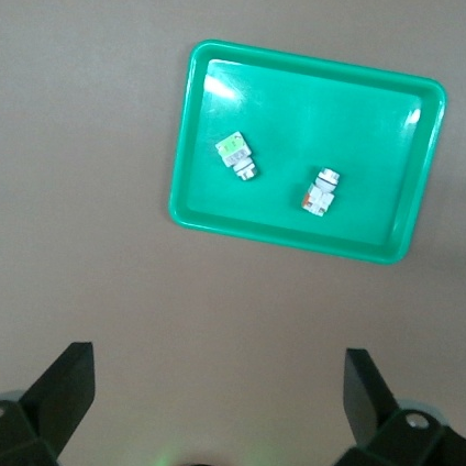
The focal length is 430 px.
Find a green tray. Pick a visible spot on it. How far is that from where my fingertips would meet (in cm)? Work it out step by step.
Where the fingertips would meet: pixel (219, 372), depth ~ 16.4 cm
Green tray: pixel (307, 113), depth ~ 58.0 cm
Ahead = object depth - fingertip depth = 58.0 - 16.4 = 41.6 cm
Right of the fingertips ~ 9.3 cm
Down from the fingertips ~ -19.5 cm
Distance = sqrt(ahead**2 + right**2 + down**2) = sqrt(41.6**2 + 9.3**2 + (-19.5)**2) = 46.9 cm
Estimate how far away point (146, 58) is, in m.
0.57
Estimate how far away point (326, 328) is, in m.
0.65
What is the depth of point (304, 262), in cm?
62.6
